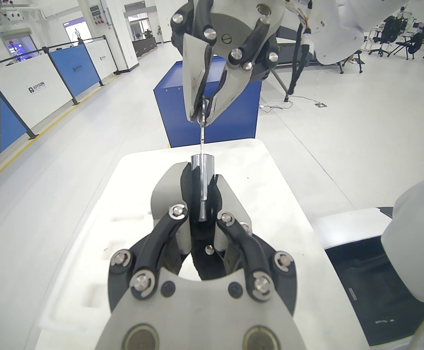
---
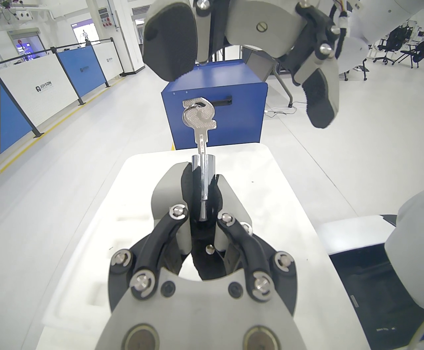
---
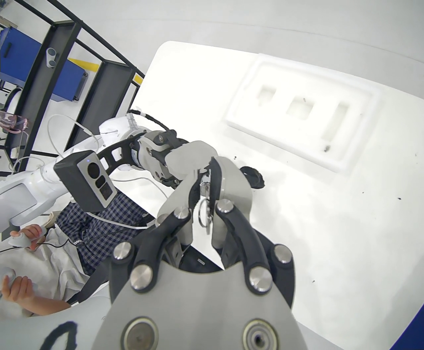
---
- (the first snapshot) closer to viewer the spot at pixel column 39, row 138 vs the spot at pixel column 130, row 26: spot at pixel column 39, row 138
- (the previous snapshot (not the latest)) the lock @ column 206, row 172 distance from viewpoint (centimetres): 11.9
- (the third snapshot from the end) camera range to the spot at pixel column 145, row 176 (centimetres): 57.4
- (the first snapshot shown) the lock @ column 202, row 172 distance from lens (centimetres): 11.9
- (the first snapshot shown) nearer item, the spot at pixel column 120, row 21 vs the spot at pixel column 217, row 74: spot at pixel column 217, row 74
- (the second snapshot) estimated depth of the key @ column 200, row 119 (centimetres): 13.6
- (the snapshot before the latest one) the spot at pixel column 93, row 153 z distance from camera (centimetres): 190.4
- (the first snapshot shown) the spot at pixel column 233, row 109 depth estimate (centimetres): 63.5
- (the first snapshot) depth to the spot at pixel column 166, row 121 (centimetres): 67.8
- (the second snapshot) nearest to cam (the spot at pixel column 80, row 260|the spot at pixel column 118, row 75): spot at pixel column 80, row 260
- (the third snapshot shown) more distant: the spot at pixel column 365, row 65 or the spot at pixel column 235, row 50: spot at pixel column 365, row 65
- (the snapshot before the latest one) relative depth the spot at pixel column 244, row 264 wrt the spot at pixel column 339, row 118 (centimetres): -189.8
